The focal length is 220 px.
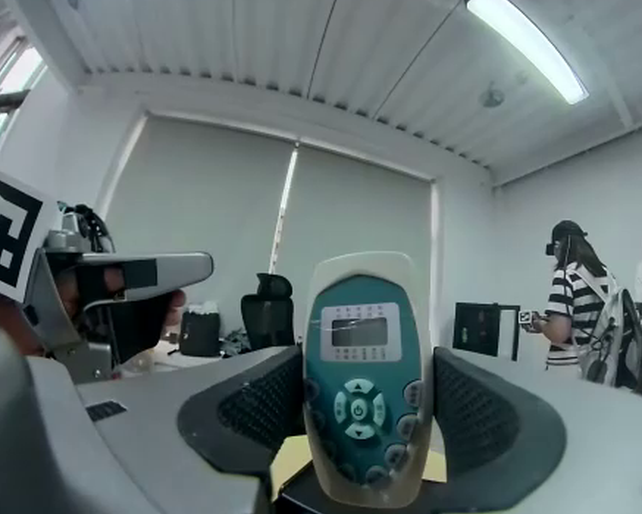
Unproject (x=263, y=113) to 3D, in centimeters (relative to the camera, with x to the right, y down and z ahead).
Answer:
(-70.1, -159.0, 226.0)

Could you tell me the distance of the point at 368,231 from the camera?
2578 millimetres

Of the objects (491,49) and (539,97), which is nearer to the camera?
(491,49)

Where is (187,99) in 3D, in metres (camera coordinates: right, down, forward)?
(-1.633, -1.767, 2.135)

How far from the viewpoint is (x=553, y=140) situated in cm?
161.0

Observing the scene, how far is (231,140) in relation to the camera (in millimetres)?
2417

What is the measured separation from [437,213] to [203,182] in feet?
9.456

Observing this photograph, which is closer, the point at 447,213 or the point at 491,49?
the point at 491,49

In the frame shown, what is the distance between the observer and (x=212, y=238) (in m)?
2.332

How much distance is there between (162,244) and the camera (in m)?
2.226

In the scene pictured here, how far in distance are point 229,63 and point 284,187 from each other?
147.5 cm

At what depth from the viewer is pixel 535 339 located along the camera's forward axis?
185.1 centimetres

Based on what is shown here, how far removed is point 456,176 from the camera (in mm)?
2615

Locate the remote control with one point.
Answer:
(365, 372)

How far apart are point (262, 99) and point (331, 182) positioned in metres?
1.264

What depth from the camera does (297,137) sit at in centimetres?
241.4

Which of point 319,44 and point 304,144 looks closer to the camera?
point 319,44

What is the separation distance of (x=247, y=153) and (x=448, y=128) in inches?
95.35
